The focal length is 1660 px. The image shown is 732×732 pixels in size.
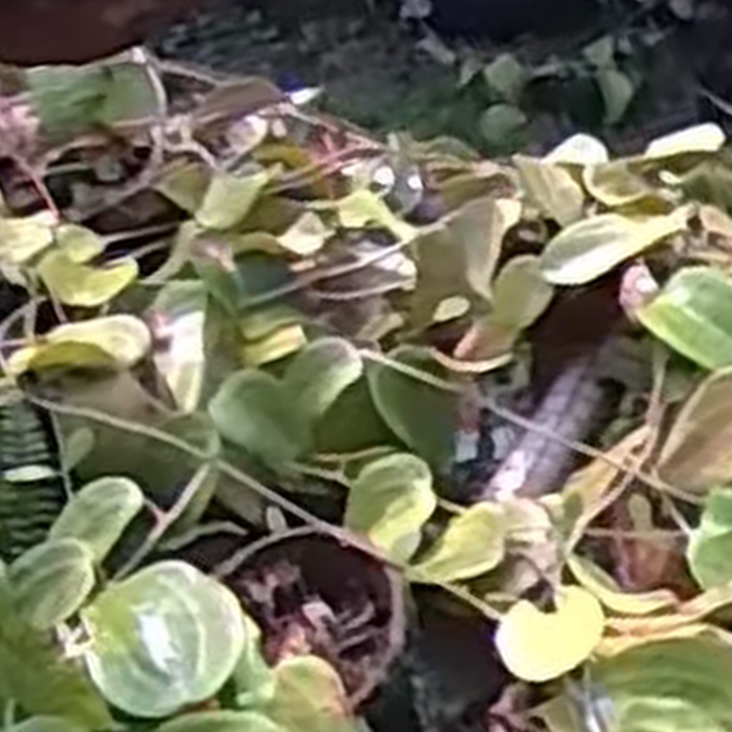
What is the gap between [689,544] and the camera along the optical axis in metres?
1.114

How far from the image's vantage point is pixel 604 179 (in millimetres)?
1322

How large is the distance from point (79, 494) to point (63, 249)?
29.3cm

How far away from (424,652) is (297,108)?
2.139 feet

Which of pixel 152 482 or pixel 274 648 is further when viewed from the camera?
pixel 152 482

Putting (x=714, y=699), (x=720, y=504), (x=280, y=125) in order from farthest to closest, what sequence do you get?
1. (x=280, y=125)
2. (x=720, y=504)
3. (x=714, y=699)

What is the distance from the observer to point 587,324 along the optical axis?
4.545 ft

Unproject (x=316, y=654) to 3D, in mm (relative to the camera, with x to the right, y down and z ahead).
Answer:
(-31, 180, 1060)

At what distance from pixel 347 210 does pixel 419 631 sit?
0.440m

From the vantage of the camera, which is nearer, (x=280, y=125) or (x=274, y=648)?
(x=274, y=648)

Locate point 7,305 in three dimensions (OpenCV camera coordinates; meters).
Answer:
(-0.289, -0.049, 1.346)

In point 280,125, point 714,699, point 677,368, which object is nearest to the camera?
point 714,699

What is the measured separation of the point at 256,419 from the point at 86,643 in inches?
10.31

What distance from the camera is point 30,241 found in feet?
4.491

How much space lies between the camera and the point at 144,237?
142.9cm

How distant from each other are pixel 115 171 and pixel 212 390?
372mm

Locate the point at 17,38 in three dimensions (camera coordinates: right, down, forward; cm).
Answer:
(-10.8, -10.2, 51.1)

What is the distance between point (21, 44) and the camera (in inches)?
20.33

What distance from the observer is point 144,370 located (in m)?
1.240

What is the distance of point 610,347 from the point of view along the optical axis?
138.7cm

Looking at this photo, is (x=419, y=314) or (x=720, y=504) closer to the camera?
(x=720, y=504)

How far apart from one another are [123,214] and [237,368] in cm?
26.4

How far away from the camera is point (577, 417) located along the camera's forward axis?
136.3cm
